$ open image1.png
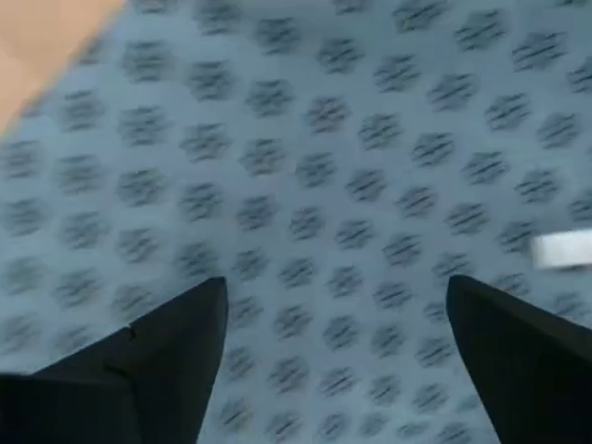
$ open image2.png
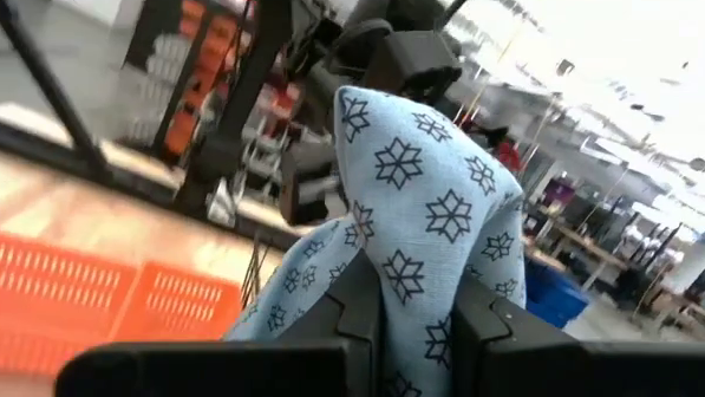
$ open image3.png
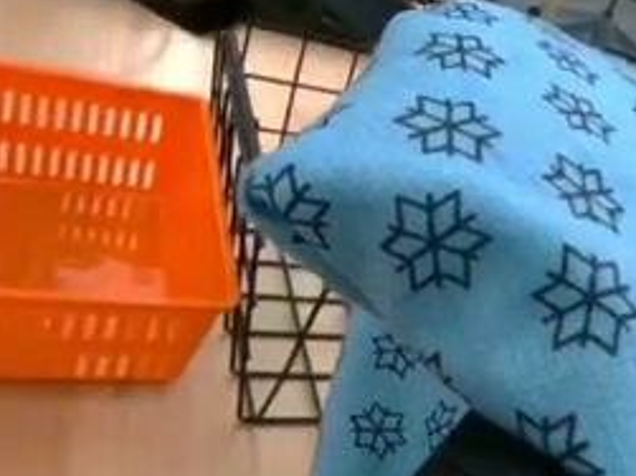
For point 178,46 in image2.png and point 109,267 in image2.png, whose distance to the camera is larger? Point 178,46 in image2.png.
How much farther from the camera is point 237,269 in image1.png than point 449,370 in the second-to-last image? 5.3 centimeters.
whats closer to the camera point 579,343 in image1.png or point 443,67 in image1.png Point 579,343 in image1.png.
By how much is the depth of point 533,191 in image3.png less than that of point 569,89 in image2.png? 420.2 centimeters.
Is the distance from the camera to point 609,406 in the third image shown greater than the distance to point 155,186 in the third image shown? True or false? False.
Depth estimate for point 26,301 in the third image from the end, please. Approximately 12.6 centimeters.
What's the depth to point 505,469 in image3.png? Approximately 6.9 centimeters.
